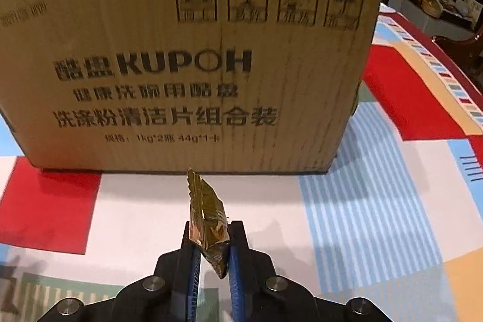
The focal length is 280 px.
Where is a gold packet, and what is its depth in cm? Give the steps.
Pixel: (209, 222)
Edges: (190, 224), (227, 223)
Size in the image = sqrt((227 - 190)^2 + (224 - 223)^2) = 37 px
Actual size ≈ 1.4 cm
Depth = focal length * actual size / size in the image = 280 * 1.4 / 37 = 10.6 cm
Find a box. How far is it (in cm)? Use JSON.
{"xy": [172, 57], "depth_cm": 14.2}
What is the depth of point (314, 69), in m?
0.144
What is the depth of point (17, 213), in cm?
19.4
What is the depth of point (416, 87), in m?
0.283
